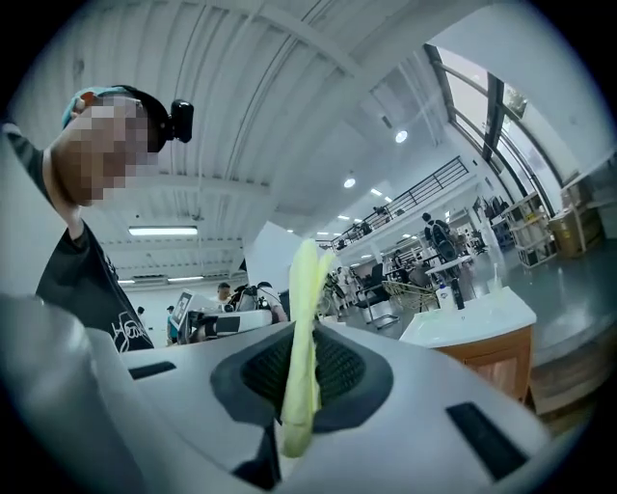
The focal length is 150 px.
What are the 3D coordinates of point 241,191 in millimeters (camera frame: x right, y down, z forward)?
(-956, -822, 1914)

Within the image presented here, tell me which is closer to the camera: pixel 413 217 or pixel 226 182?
pixel 226 182

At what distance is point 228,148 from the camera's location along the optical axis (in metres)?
1.395

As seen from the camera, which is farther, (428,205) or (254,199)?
(428,205)

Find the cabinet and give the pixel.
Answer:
(492,359)

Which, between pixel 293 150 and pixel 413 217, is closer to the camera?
pixel 293 150

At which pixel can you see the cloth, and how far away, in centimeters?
(304, 317), 9.4 centimeters

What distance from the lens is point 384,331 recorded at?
172.5 centimetres

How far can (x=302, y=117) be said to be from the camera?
51.43 inches

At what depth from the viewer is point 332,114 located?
116.2cm

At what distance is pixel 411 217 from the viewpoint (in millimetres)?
5095

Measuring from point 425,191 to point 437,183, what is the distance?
1.808 feet

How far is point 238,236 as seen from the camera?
346.4 centimetres

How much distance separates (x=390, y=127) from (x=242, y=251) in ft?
18.748

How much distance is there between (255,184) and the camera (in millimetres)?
2079

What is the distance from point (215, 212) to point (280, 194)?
1.293 meters

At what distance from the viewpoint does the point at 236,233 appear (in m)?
3.309

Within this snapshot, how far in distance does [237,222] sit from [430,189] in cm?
668.3

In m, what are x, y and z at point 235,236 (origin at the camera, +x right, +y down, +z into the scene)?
(-1.806, -0.294, 3.420)
